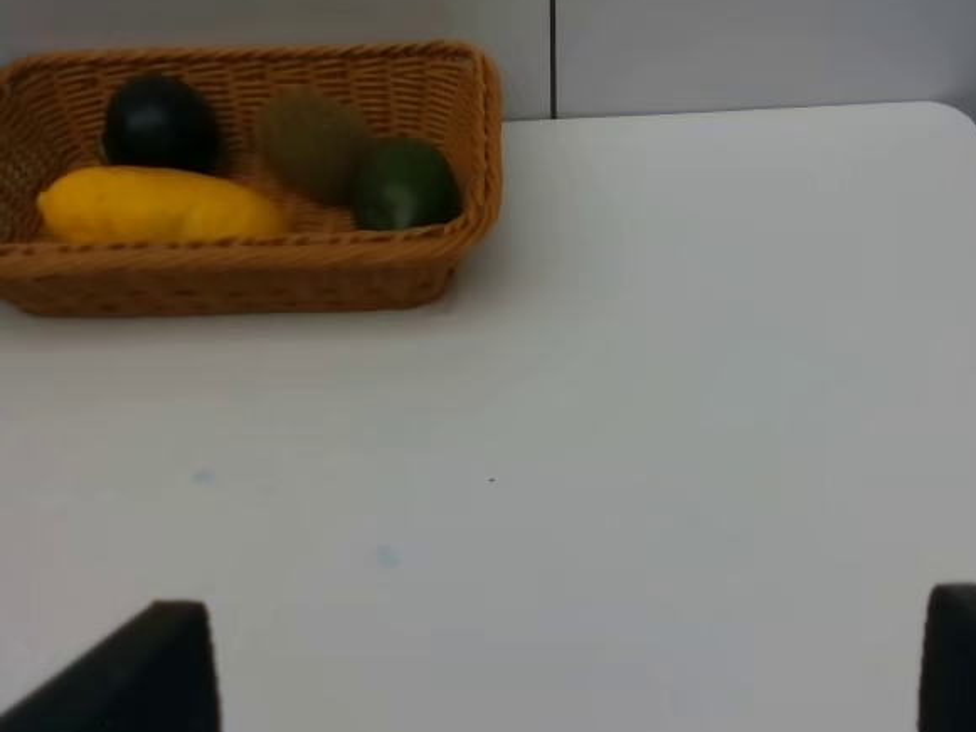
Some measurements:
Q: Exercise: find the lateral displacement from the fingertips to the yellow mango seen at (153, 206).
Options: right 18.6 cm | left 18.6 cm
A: left 18.6 cm
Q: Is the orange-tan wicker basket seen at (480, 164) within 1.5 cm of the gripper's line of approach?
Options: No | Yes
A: No
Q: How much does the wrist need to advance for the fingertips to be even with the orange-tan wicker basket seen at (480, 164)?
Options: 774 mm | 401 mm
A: 401 mm
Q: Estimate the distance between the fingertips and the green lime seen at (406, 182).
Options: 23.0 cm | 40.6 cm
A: 40.6 cm
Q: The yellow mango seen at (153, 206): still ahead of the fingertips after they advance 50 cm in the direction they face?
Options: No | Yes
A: No
